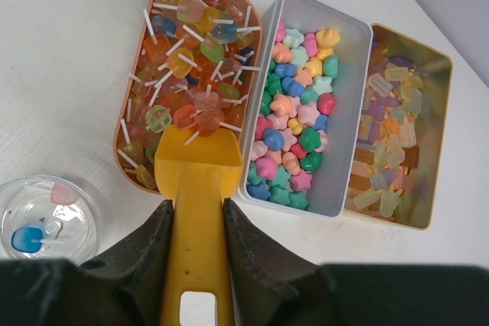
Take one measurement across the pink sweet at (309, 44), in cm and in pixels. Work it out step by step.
Actual span ≈ 2.4 cm
Edge pixels: (307, 33), (312, 56)
Apparent span = √((312 - 307)² + (56 - 33)²) = 24 px
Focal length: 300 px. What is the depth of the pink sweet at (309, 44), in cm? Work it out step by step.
Depth = focal length · actual span / apparent span = 300 · 2.4 / 24 = 30.0 cm
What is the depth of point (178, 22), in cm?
24.4
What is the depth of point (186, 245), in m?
0.11
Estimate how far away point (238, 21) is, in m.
0.26
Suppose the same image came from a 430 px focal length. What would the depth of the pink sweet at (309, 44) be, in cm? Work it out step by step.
Depth = focal length · actual span / apparent span = 430 · 2.4 / 24 = 43.0 cm
